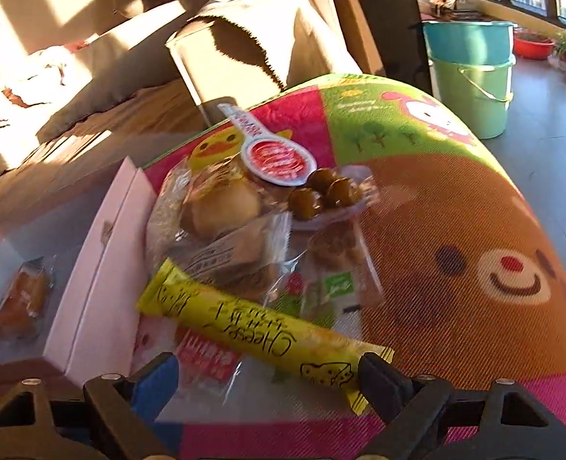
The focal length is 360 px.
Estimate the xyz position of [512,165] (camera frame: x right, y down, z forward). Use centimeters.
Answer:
(78.1, -24.1, 104.6)

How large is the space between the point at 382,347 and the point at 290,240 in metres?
0.10

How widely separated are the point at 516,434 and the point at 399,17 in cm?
123.4

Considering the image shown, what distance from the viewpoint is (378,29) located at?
1017 mm

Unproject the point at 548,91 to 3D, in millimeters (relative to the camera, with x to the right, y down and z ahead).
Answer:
(1331, -740, 1360)

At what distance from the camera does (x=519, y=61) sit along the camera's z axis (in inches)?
65.96

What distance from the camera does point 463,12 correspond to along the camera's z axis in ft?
8.23

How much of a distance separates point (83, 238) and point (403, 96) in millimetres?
378

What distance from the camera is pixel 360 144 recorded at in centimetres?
31.0

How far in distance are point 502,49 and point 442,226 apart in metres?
1.14

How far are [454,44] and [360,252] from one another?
111.2cm

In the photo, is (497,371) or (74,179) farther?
(74,179)

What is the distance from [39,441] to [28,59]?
5.350ft

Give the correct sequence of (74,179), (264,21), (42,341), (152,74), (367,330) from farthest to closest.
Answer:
1. (152,74)
2. (74,179)
3. (264,21)
4. (42,341)
5. (367,330)

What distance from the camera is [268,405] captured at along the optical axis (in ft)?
0.54

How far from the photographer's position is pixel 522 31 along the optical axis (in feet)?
5.86

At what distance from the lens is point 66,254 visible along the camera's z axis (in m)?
0.32

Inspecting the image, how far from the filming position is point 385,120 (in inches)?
13.10

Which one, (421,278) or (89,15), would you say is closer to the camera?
(421,278)

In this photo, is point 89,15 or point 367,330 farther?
point 89,15

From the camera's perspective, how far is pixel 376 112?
1.155ft

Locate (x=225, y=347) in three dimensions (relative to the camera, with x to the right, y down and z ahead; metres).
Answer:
(-0.033, 0.066, 0.196)

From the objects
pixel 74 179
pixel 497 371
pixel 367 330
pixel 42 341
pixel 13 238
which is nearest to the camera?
pixel 497 371
